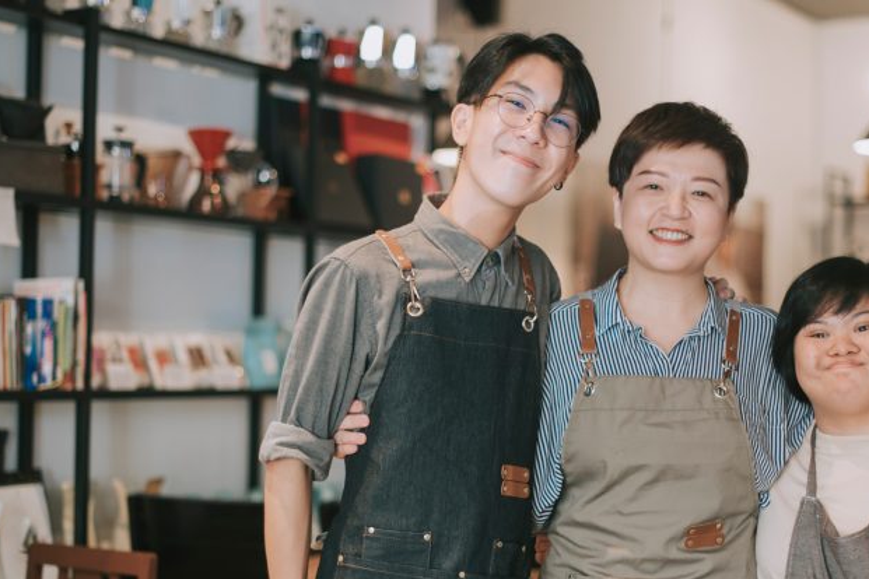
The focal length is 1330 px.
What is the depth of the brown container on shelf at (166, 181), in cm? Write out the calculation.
Edge pixels: (169, 149), (169, 207)
Real size ≈ 19.4 cm
Size in the image = 207 - 149 = 58 px
Depth = focal length * real size / size in the image = 1330 * 19.4 / 58 = 444.9 cm
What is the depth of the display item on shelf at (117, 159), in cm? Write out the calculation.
Edge pixels: (117, 125), (122, 201)
Real size ≈ 24.2 cm
Size in the image = sqrt((122 - 117)^2 + (201 - 125)^2) = 76 px
Depth = focal length * real size / size in the image = 1330 * 24.2 / 76 = 423.5 cm
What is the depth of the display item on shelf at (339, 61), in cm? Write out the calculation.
Edge pixels: (342, 33), (339, 82)
Real size ≈ 18.9 cm
Size in the image = sqrt((342 - 339)^2 + (82 - 33)^2) = 49 px
Depth = focal length * real size / size in the image = 1330 * 18.9 / 49 = 513.0 cm
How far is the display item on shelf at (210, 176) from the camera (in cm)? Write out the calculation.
Edge pixels: (210, 127), (210, 214)
Real size ≈ 30.0 cm
Size in the image = 214 - 127 = 87 px
Depth = focal length * real size / size in the image = 1330 * 30.0 / 87 = 458.6 cm
